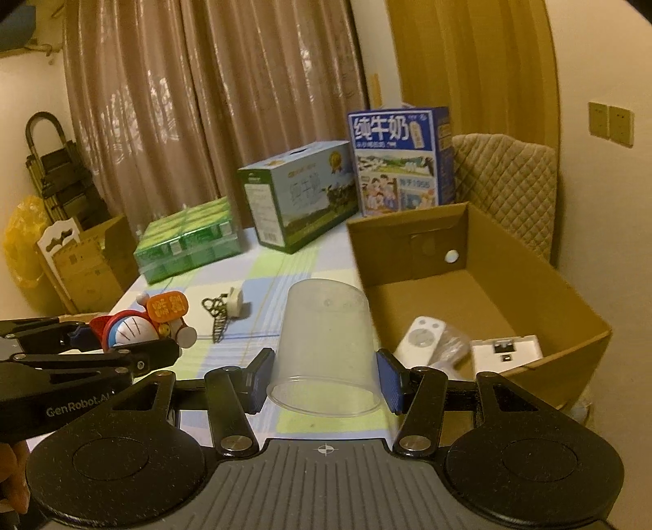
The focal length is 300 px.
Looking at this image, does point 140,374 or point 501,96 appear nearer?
point 140,374

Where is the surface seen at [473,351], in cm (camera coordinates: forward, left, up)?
(32.6, -17.6, -8.2)

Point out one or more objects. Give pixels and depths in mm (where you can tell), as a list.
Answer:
- clear plastic cup (326, 347)
- padded chair (505, 183): 683 mm
- open cardboard box (579, 302): 223 mm
- white remote (421, 338): 344 mm

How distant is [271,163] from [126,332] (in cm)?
54.8

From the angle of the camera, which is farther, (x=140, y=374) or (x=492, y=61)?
(x=492, y=61)

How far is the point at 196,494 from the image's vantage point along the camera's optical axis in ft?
0.13

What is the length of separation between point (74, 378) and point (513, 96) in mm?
975

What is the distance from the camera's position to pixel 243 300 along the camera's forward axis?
0.57m

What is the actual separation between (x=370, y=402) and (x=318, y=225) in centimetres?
63.4

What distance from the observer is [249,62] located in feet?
4.16

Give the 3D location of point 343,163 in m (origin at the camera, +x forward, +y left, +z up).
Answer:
(0.738, -0.048, 0.303)

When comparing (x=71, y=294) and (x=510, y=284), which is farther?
(x=71, y=294)

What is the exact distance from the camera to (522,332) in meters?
0.35

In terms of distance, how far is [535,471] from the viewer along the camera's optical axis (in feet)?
0.13

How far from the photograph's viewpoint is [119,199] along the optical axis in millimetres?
1666

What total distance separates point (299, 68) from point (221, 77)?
0.41 metres

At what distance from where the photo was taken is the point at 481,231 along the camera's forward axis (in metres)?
0.43

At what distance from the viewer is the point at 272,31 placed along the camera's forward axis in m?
1.14
